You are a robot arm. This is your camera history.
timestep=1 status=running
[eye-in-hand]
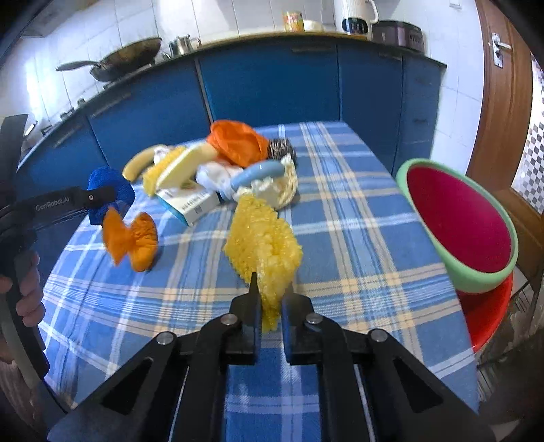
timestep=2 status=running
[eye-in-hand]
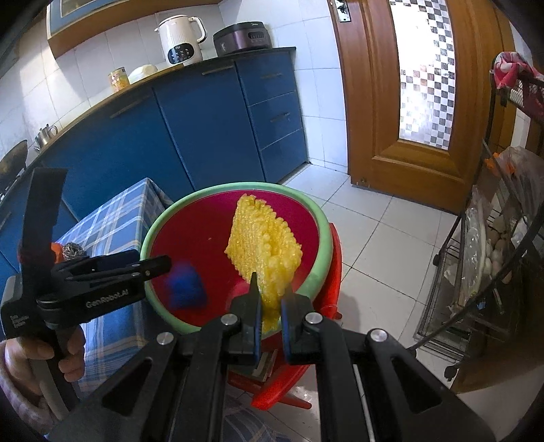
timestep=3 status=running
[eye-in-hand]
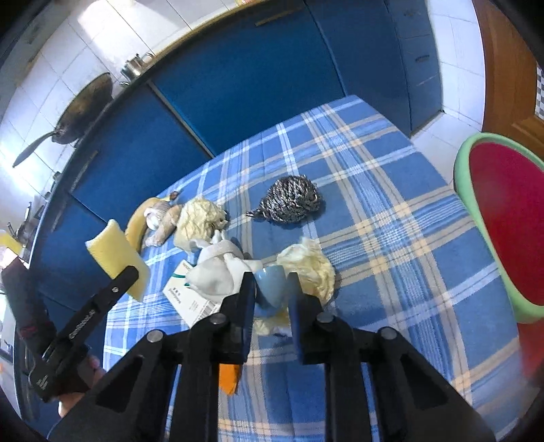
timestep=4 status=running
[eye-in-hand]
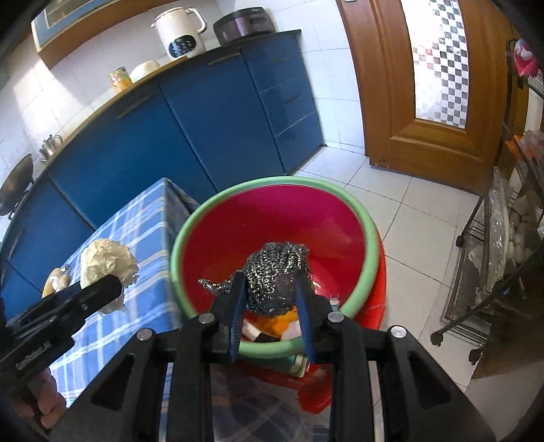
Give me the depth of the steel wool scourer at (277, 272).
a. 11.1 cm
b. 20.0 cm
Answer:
a.
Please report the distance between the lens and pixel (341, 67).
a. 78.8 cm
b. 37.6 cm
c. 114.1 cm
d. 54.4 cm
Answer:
a.
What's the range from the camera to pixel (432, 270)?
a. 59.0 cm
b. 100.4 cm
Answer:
a.
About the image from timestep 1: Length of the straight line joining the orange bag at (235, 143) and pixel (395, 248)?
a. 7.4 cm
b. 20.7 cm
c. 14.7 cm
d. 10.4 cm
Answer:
b.
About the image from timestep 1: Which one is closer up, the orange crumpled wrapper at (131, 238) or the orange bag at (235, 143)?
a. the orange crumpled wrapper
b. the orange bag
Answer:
a.
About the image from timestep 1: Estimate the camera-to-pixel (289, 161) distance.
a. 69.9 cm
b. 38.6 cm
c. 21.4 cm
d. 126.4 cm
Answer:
c.
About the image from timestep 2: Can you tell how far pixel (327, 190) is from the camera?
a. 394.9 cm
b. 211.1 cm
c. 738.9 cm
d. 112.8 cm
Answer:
d.
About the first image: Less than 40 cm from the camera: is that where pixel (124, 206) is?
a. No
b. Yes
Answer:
b.
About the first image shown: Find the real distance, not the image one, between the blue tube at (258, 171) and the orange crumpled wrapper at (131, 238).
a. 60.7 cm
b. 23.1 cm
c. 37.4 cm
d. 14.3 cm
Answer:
d.
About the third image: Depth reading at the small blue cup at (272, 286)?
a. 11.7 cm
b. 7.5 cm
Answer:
a.
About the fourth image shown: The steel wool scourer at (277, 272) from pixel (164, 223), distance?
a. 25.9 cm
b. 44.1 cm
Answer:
a.
